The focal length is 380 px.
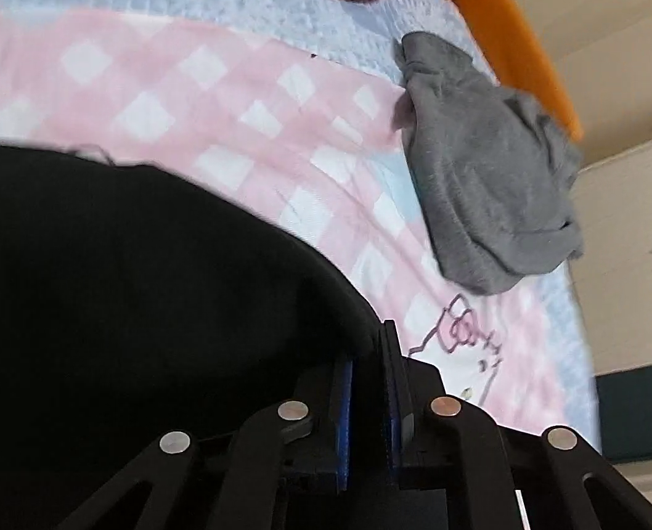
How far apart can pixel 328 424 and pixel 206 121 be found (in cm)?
23.8

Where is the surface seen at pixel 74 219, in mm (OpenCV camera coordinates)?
(-100, -16, 126)

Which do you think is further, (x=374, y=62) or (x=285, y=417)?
(x=374, y=62)

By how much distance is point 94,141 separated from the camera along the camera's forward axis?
0.196 metres

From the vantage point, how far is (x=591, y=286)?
1.440 meters

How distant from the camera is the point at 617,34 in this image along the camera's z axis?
1387 mm

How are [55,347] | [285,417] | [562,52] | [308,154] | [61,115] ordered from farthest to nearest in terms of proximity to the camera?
[562,52]
[308,154]
[61,115]
[55,347]
[285,417]

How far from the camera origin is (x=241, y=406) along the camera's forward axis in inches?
5.36

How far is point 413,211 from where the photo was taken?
34.6cm

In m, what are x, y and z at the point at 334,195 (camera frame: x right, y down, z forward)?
(0.007, -0.052, 0.286)

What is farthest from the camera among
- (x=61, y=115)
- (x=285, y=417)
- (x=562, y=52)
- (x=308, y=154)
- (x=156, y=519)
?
(x=562, y=52)

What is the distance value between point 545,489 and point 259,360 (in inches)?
4.04

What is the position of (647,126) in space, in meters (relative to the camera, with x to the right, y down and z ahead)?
(1.722, -0.727, 1.398)

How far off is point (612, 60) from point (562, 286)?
192.7 centimetres

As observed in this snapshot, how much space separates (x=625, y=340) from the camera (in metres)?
1.341

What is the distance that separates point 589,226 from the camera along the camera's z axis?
1.417 m

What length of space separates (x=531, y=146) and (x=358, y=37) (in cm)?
27.3

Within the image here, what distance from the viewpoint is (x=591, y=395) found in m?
0.577

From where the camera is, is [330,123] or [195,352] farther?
[330,123]

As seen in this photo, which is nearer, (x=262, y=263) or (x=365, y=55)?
(x=262, y=263)

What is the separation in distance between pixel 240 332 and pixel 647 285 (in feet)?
5.961

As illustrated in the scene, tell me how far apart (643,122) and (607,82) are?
0.321m

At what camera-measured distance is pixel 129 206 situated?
135 millimetres
